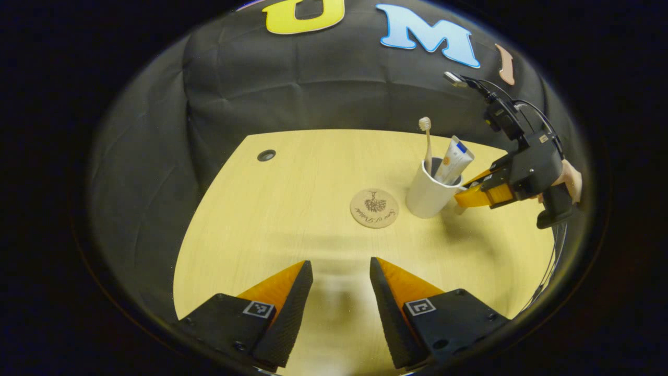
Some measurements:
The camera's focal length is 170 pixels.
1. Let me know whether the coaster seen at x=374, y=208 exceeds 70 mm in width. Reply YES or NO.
YES.
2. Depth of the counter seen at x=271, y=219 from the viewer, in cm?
34 cm.
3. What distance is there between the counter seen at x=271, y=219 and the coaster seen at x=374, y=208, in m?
0.22 m.
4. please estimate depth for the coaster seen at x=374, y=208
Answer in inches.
13 in.
